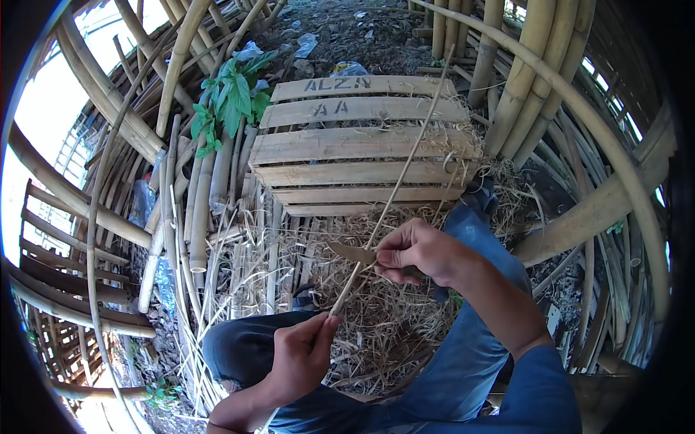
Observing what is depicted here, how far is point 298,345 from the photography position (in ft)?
0.677

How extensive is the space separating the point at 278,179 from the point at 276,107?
0.223m

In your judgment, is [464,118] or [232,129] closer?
[464,118]

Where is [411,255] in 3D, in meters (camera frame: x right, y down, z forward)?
(0.076, 0.053, 0.235)

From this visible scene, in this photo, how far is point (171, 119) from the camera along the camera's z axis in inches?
41.40

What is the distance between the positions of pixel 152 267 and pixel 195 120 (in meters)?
0.814

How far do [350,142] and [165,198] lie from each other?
93.3cm

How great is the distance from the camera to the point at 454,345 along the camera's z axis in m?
0.315

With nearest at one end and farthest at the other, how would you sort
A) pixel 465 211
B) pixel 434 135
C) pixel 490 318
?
pixel 490 318 → pixel 434 135 → pixel 465 211

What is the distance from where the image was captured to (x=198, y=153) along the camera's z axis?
919mm

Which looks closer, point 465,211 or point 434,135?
point 434,135

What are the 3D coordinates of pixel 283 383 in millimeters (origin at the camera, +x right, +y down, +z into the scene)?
(-68, 201, 188)

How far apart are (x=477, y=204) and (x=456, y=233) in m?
0.178

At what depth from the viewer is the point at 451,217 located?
0.656 metres

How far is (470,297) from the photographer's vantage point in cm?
23.9

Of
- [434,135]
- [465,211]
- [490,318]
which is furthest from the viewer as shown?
[465,211]

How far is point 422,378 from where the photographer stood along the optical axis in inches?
13.60

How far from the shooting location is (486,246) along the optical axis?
1.327 ft

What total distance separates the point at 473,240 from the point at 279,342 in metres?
0.469

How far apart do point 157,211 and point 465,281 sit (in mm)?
1246

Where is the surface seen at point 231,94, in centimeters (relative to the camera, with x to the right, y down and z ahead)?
(-48.9, -49.8, 79.6)

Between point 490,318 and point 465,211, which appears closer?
point 490,318

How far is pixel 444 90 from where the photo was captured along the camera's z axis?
0.571 m
